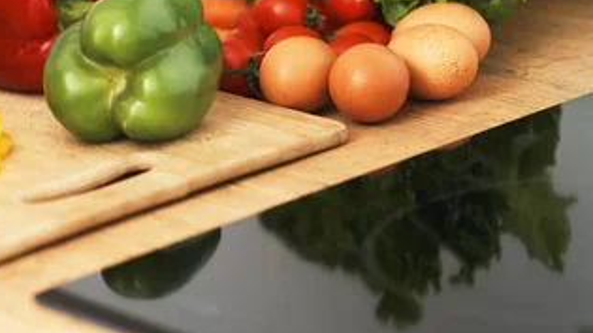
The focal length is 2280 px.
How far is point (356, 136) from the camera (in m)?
1.309
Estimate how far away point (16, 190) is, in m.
1.223
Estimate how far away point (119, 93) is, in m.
1.275
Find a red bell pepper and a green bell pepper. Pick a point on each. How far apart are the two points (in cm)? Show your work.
Red bell pepper: pixel (25, 2), depth ≈ 137.3 cm
Green bell pepper: pixel (136, 64), depth ≈ 127.8 cm
Offset in the image plane ≈ 7.1 cm
Depth offset = 137.3 - 127.8 = 9.5 cm
Straight-line distance = √(offset in the image plane² + depth offset²) = √(7.1² + 9.5²) = 11.9 cm
